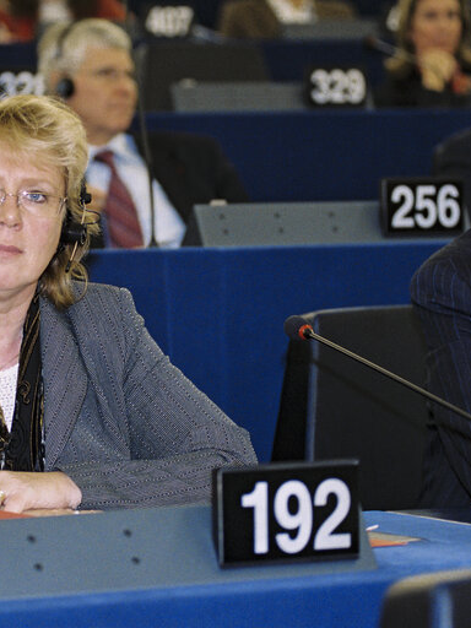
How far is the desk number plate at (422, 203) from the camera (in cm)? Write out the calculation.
Edges: (379, 206), (464, 206)
Physical size ≈ 18.7 cm
Size in pixels = 464 − 379 = 85 px
Focal length ≈ 2420 px
Distance from the camera = focal length × physical size / size in pixels = 2420 × 18.7 / 85 = 532.4 cm
